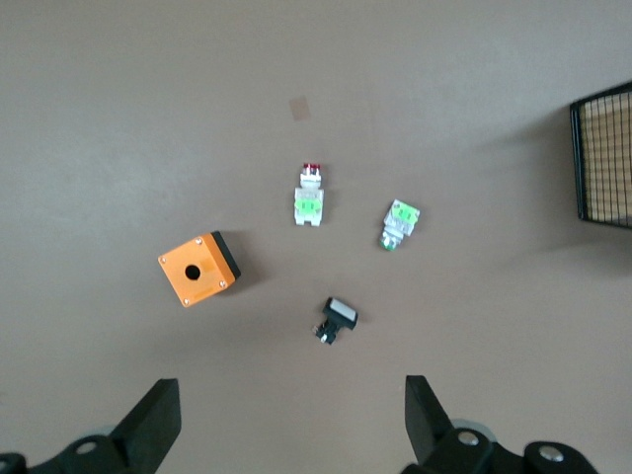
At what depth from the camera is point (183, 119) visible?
21.14 inches

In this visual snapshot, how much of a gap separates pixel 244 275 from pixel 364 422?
0.294m

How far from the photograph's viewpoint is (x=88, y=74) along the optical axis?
1.765 ft

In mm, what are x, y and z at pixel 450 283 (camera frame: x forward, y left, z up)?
(542, -187, -60)

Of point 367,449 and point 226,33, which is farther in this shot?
point 367,449

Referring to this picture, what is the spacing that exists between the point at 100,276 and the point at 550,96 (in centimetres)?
69.0

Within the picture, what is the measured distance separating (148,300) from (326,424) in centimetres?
33.6

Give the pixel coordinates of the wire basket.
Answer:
[601, 158]

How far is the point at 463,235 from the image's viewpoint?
1.736 feet

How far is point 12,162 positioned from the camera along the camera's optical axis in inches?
22.43

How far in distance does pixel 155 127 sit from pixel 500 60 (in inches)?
18.69

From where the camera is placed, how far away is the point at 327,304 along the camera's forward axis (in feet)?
1.780

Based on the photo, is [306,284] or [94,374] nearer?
[306,284]

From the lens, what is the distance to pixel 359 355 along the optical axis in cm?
57.2

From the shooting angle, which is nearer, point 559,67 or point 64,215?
point 559,67

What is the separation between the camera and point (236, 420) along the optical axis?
609 mm

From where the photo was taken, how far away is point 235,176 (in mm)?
544

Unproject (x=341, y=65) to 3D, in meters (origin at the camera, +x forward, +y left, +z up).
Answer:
(0.507, -0.029, 0.234)
